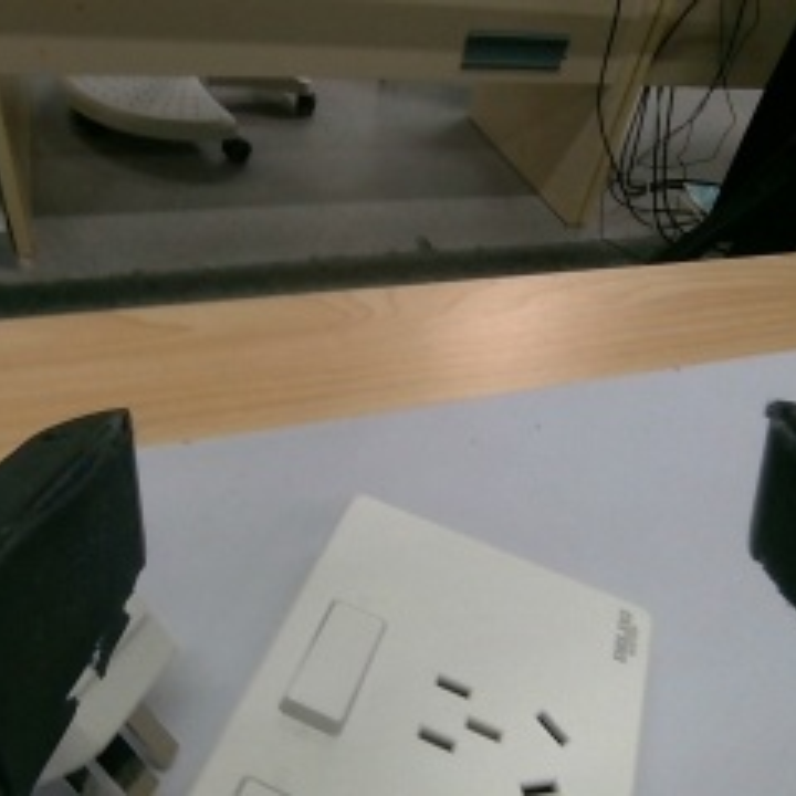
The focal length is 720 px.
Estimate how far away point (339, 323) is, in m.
0.323
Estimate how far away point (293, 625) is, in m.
0.167
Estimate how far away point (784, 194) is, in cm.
131.3
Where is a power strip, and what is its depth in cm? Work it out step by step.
Location: (452, 671)
Edges: (273, 646), (648, 646)
Apparent size = 648 − 273 = 375 px
Actual size ≈ 9.2 cm
Distance = focal length × actual size ÷ apparent size = 720 × 9.2 ÷ 375 = 17.7 cm
